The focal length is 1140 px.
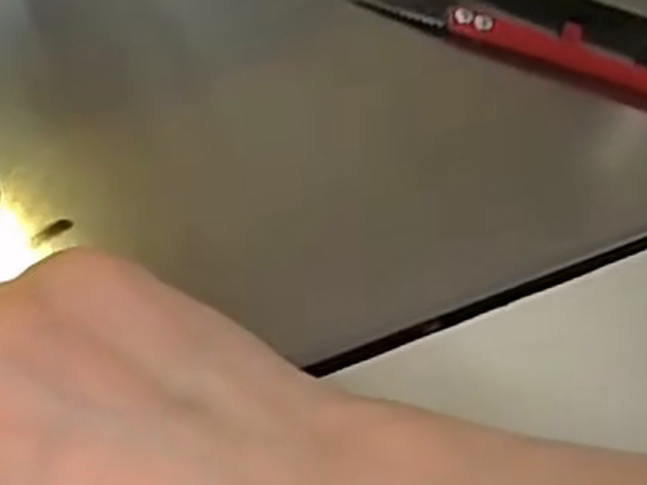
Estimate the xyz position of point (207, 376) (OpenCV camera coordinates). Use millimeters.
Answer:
(-23, 26, 221)

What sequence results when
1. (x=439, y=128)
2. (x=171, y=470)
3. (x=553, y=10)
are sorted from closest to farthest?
(x=171, y=470) < (x=553, y=10) < (x=439, y=128)

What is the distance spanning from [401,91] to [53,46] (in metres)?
0.196

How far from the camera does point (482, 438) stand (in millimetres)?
226

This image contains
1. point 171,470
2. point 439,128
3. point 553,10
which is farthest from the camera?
point 439,128

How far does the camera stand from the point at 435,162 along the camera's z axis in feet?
1.518

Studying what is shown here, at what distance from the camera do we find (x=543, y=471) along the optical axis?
0.736 feet

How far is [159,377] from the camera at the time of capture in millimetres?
218

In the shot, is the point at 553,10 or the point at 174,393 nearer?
the point at 174,393

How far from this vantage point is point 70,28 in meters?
0.307

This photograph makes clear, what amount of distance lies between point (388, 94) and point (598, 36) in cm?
16.8

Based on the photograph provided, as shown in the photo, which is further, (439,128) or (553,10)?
(439,128)

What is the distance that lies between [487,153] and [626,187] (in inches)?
2.41

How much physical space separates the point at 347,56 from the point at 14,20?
20.3cm

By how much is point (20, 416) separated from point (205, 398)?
0.035 meters

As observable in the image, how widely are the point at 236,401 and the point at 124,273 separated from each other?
0.034 m

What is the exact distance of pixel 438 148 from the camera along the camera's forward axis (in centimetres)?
46.3

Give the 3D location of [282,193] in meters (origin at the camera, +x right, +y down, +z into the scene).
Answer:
(-0.018, -0.022, 0.498)

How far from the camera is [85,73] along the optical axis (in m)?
0.312

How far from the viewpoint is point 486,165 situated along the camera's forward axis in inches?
17.71

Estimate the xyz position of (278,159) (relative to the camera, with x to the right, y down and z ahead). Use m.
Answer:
(-0.020, -0.036, 0.496)

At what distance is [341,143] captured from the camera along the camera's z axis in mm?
485
